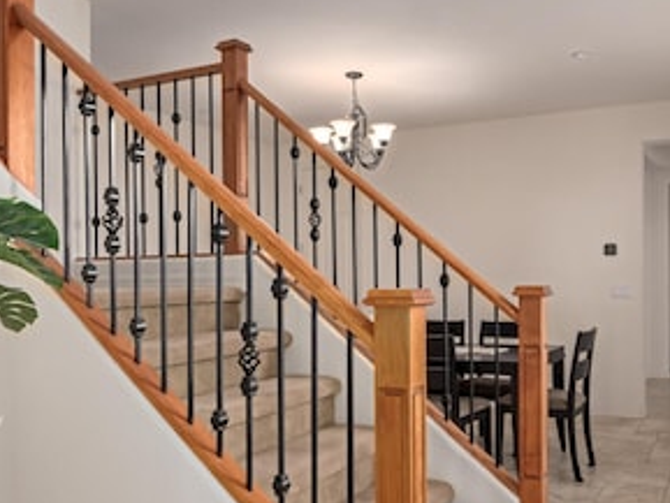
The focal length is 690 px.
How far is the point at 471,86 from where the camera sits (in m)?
5.62

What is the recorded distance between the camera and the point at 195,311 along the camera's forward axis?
10.4 ft

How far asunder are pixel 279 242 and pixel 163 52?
3.69 meters

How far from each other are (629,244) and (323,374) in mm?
4036

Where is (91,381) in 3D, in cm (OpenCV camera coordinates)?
(-72, 39, 215)

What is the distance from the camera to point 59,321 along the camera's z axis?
2243mm

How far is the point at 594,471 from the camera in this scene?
4.42m

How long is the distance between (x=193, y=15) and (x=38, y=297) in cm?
253

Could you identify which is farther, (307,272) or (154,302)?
(154,302)

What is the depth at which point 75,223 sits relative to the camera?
14.5 ft

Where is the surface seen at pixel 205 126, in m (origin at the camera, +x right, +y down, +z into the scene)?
(-1.36, -1.34, 7.61)

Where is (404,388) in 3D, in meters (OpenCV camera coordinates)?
(0.18, 0.34, 1.69)

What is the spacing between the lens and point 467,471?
2795 millimetres

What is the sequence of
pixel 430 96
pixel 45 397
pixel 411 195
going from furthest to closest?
1. pixel 411 195
2. pixel 430 96
3. pixel 45 397

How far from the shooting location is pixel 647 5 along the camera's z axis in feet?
12.6

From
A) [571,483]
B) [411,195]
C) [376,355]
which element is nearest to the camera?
[376,355]

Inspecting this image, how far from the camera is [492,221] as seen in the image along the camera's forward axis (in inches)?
269

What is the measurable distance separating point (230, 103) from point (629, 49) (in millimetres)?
2787

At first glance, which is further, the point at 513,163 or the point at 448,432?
the point at 513,163

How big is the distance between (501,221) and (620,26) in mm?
2827

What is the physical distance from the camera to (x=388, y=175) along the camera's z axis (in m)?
7.48

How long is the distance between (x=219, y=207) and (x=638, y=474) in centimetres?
364
